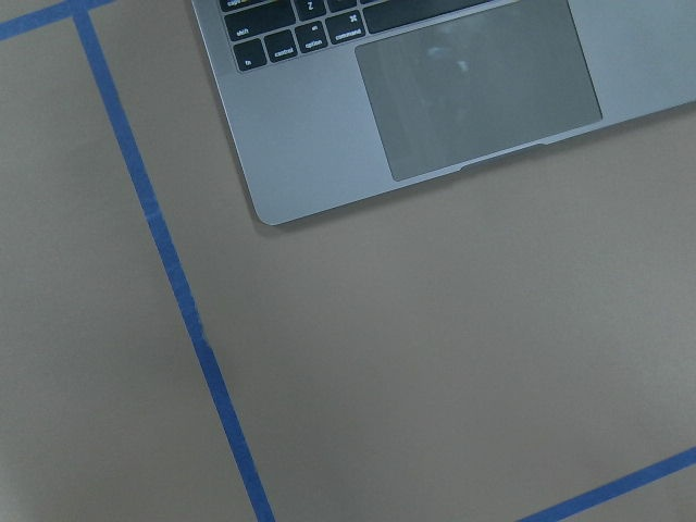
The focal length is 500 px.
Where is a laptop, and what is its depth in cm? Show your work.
Location: (356, 100)
Endpoints: (226, 112), (651, 112)
Size in pixels = 651 - 226 = 425 px
True size ~ 26.7 cm
Distance from the camera = focal length * true size / size in pixels = 500 * 26.7 / 425 = 31.4 cm
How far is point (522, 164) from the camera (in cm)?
31.8
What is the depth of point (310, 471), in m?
0.310
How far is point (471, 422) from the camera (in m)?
0.316
